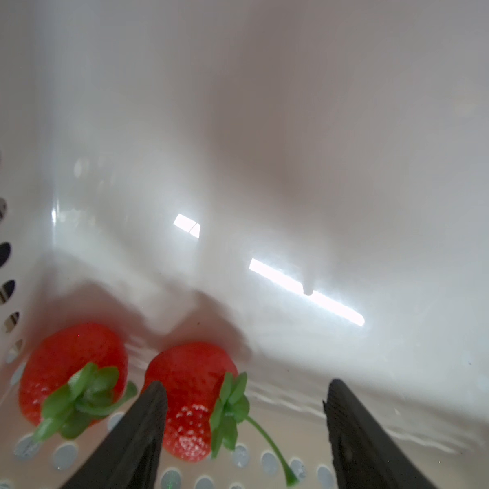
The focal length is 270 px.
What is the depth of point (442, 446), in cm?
15.3
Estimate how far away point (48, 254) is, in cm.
10.6
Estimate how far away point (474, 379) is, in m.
0.13
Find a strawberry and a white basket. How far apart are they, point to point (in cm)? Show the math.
Strawberry: at (195, 369), depth ~ 11.1 cm
White basket: at (407, 150), depth ~ 8.3 cm
Offset in the image plane ~ 10.2 cm
Depth offset = 11.1 - 8.3 = 2.8 cm
Distance = sqrt(offset in the image plane**2 + depth offset**2) = sqrt(10.2**2 + 2.8**2) = 10.6 cm
